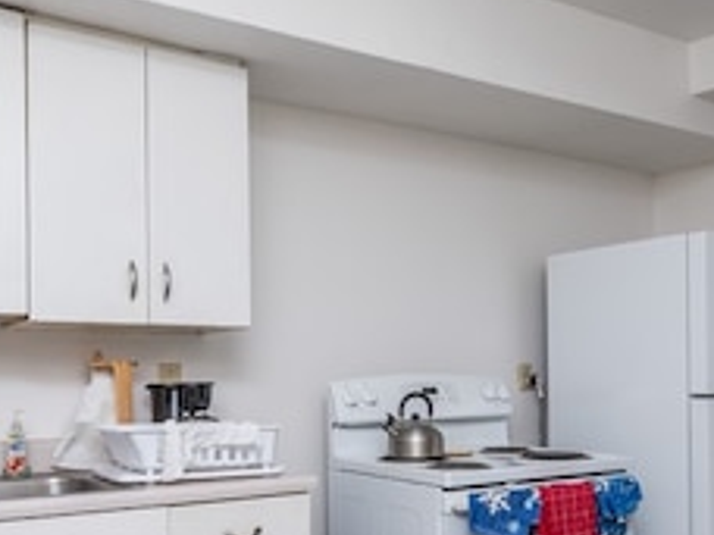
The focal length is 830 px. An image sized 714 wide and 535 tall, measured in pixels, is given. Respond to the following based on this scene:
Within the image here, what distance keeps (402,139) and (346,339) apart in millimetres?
818

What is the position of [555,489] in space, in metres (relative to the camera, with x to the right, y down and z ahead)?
(0.60, 0.67, 2.41)

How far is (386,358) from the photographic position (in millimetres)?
3144

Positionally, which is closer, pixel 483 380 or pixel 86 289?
pixel 86 289

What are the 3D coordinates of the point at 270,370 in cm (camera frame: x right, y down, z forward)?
(-30, 37, 286)

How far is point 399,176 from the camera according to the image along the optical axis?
3290 millimetres

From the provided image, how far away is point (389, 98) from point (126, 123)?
979mm

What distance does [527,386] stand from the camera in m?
3.53

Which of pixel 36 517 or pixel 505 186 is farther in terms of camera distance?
pixel 505 186

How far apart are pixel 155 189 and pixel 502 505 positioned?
1316 mm

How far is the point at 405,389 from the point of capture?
9.68 feet

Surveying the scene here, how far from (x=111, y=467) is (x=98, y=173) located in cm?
82

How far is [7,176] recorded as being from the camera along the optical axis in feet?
7.09

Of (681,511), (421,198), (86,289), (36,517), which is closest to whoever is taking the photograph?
(36,517)

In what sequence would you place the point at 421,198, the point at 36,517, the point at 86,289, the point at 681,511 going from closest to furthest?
the point at 36,517 < the point at 86,289 < the point at 681,511 < the point at 421,198

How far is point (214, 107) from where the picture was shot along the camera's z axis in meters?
2.52

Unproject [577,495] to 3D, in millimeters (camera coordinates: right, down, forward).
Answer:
(668, 700, 2430)

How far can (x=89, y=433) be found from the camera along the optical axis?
7.91 feet

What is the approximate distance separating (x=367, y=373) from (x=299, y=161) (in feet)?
2.62

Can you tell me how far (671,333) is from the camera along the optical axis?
2.87 m

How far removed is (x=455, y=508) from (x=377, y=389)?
0.70 m

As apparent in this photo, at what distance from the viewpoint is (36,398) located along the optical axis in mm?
2426
